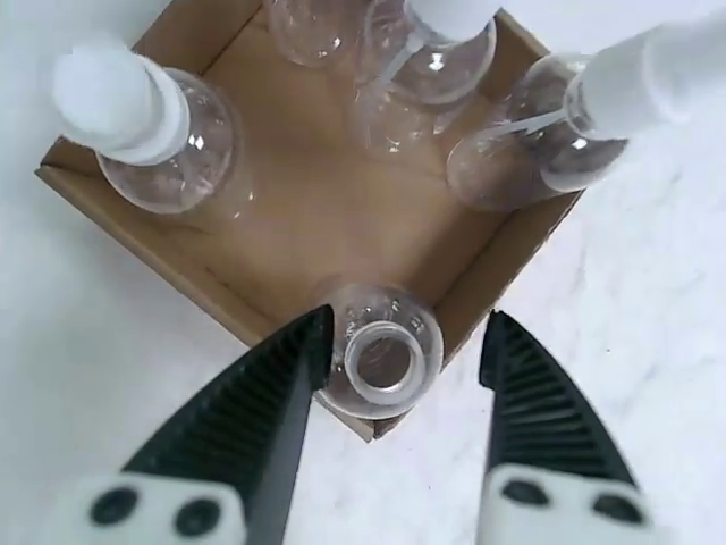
Prompt: Would you say the point at <321, 124> lies more than 0.1 meters from where the camera is?
Response: Yep.

Prompt: Along the viewing direction, how far away is the point at <424, 436>? Report lengths in meters. Number only.
Response: 0.253

Prompt: what depth is the point at <31, 32> at
Report lengths in meters. Number only.
Response: 0.241

Prompt: Find the distance between the point at <24, 269> and the point at <424, 436>. Report lengths in meters. Number only.
Response: 0.205

Prompt: Distance of the point at <667, 316> from camera < 0.5 meters?
Response: Yep.

Prompt: At what distance from the camera does the point at <91, 365> appear? Report lengths in meters. Number only.
Response: 0.239

Prompt: Using depth, how far is the point at <321, 124> from the point at <31, 32>? Report lengths in meters. Number only.
Response: 0.144

Prompt: I'd like the distance from the camera to the point at <248, 41>. Report lengths in meters. Number only.
Response: 0.250

